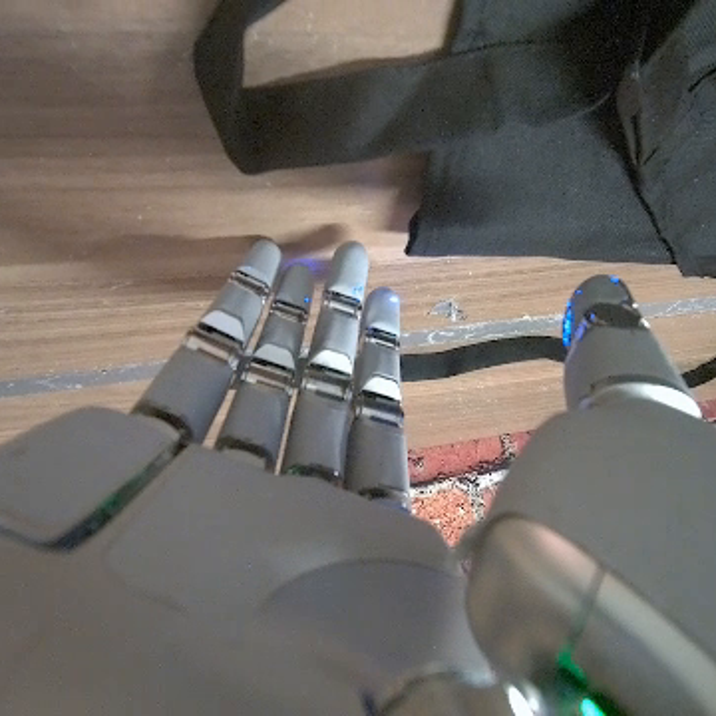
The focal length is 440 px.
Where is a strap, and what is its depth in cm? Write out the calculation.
Position in the image: (368, 112)
Opposite edges: (199, 86), (611, 86)
Size in the image = 611 − 199 = 412 px
Actual size ≈ 12.0 cm
Depth = focal length × actual size / size in the image = 440 × 12.0 / 412 = 12.8 cm
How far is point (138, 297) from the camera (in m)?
0.189
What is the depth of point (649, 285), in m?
0.274
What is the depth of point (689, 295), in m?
0.299
